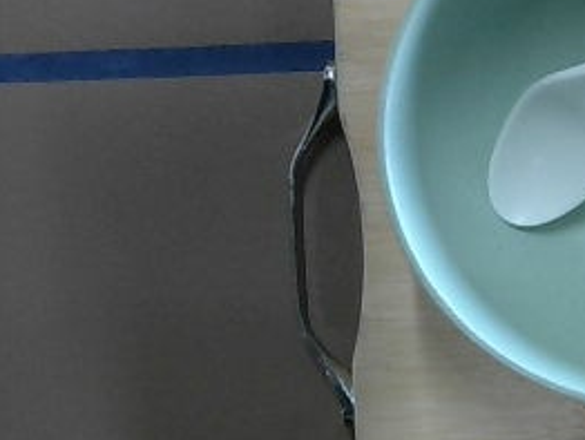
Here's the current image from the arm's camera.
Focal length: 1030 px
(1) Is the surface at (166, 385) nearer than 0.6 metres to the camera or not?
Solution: yes
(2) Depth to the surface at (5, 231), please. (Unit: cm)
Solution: Somewhere near 37.0 centimetres.
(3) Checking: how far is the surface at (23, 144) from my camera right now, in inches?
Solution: Somewhere near 14.4 inches.
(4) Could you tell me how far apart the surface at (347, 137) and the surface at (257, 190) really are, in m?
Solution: roughly 0.039 metres
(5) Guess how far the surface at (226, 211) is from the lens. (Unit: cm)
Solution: About 35.4 centimetres.
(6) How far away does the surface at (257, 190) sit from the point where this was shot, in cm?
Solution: Estimated at 35.1 centimetres.
